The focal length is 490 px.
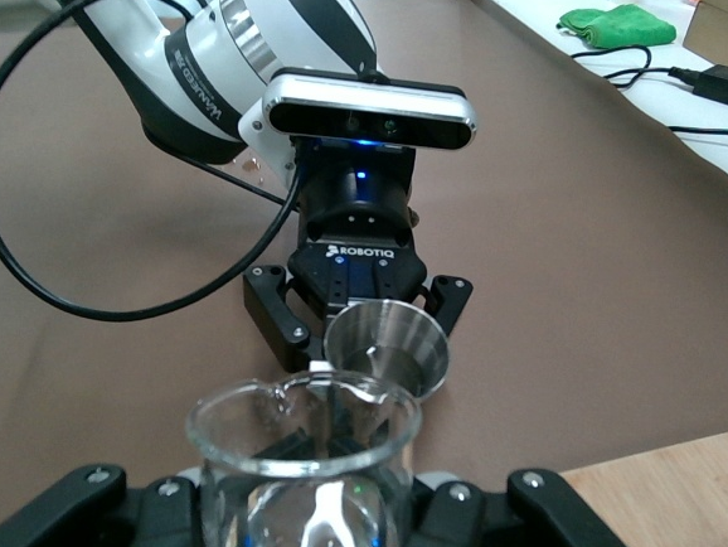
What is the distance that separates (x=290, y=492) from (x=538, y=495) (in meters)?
0.054

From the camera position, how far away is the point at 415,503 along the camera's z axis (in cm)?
12.0

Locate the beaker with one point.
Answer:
(306, 470)

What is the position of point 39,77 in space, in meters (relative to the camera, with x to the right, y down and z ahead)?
(-0.523, -0.316, 0.771)

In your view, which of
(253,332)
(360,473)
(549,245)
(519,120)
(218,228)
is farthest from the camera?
(519,120)

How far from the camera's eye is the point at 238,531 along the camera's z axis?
9.3 cm

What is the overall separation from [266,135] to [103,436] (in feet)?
0.708

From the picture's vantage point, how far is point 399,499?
0.363 feet

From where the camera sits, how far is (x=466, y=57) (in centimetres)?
77.3

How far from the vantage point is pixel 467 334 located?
36.1cm

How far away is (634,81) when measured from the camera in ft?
2.266

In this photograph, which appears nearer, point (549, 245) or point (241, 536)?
point (241, 536)

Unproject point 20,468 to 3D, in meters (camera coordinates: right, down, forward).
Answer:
(-0.209, 0.119, 0.294)

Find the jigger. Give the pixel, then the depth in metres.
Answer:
(386, 345), 0.225 metres

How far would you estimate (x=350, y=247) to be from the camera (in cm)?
26.6

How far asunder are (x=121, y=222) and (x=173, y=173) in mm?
92

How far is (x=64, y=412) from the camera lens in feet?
1.056

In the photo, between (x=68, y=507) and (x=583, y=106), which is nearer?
(x=68, y=507)

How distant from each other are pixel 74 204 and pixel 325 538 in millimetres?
512
